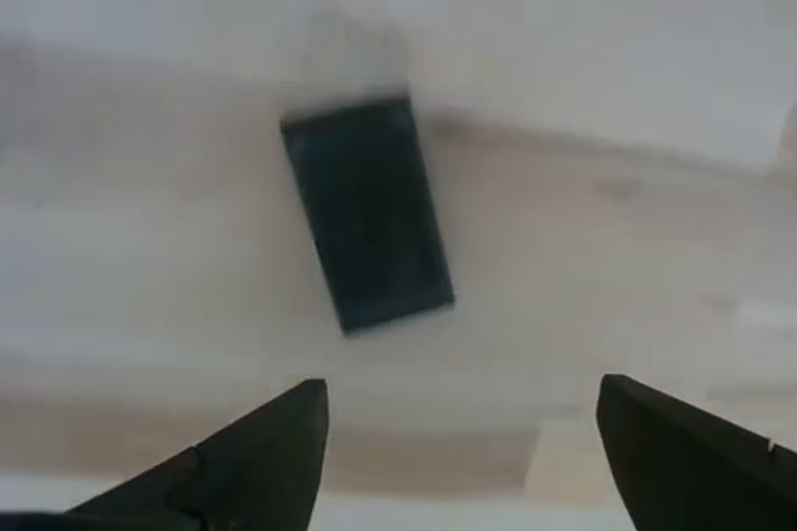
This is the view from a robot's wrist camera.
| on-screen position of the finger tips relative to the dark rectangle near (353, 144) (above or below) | Below |
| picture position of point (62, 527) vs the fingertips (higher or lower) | Lower |
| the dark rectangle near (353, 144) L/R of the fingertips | Left |
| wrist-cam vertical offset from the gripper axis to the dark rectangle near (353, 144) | Up: 5cm |
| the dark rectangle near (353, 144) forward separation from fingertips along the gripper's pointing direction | 5cm |
